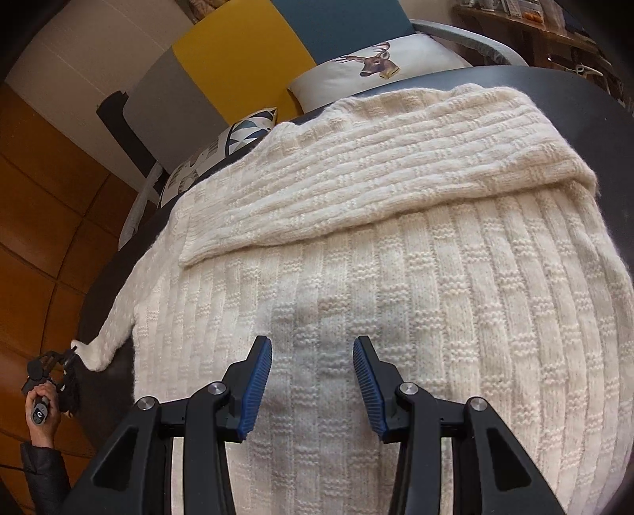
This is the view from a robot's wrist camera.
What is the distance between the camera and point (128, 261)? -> 44.3 centimeters
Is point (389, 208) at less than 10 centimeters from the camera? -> Nope
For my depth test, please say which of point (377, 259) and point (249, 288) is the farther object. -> Point (249, 288)
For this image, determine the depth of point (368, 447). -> 9.9 centimeters
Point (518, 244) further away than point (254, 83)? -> Nope
